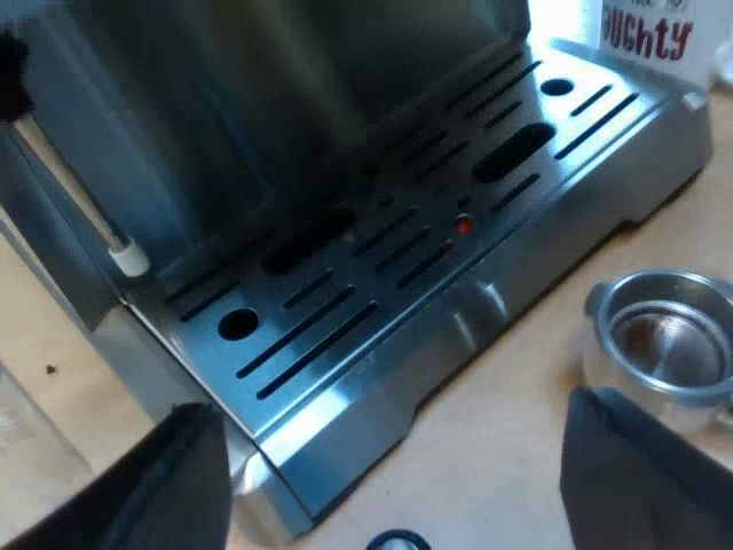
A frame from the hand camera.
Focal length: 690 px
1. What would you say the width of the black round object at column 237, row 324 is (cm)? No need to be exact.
2
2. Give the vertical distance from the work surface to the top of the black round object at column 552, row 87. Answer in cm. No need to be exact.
6
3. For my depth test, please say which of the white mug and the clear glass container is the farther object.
white mug
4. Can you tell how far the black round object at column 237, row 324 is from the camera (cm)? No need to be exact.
32
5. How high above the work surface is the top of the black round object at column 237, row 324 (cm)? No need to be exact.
6
